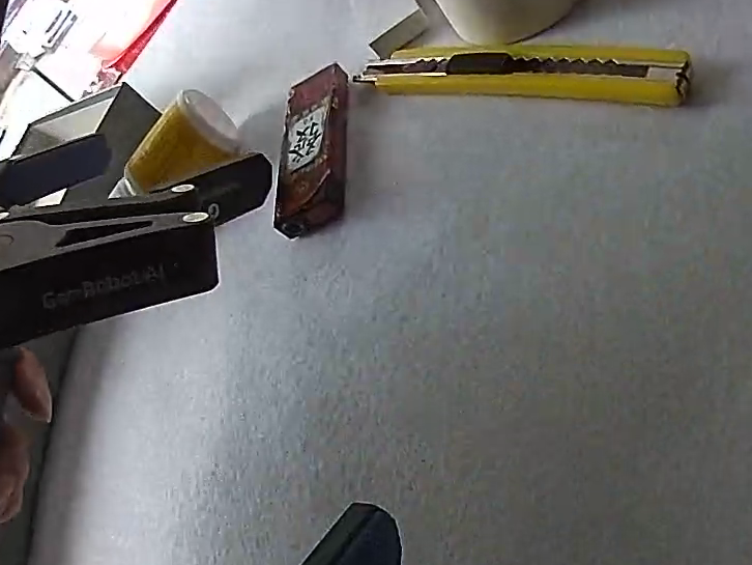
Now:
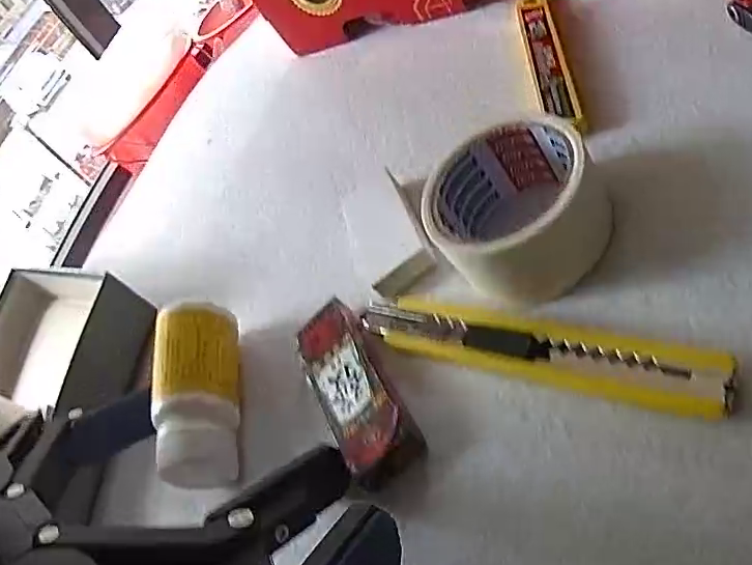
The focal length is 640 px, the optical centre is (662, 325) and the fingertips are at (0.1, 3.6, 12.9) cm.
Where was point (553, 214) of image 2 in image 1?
out of view
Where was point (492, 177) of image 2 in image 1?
out of view
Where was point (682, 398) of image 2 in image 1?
[638, 88]
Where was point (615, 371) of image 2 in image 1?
[579, 75]
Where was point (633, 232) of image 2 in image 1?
out of view
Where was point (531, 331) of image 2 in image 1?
[507, 52]
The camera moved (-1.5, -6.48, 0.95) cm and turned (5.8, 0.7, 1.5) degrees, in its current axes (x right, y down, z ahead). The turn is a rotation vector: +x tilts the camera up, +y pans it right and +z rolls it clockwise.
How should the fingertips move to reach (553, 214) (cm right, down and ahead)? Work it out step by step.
Same point in image 1: out of view, so can't triangulate
Depth ≈ 16.5 cm
Right of the camera = (x - centre x) * depth / focal length = (553 - 662) * 16.5 / 640 = -2.8 cm
Down from the camera = (y - centre y) * depth / focal length = (214 - 325) * 16.5 / 640 = -2.9 cm
From the fingertips = (right, down, depth) - fingertips = (-2.8, -2.9, 16.5) - (0.1, 3.6, 12.9) = (-2.9, -6.5, 3.6) cm
Between the fingers? no
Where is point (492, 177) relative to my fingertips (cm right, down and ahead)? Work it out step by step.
Same point in image 1: out of view, so can't triangulate
Depth ≈ 20.0 cm
Right of the camera ≈ -5.6 cm
Down from the camera ≈ -4.8 cm
From the fingertips = (right, down, depth) - fingertips = (-5.6, -4.8, 20.0) - (0.1, 3.6, 12.9) = (-5.7, -8.4, 7.1) cm
Between the fingers? no
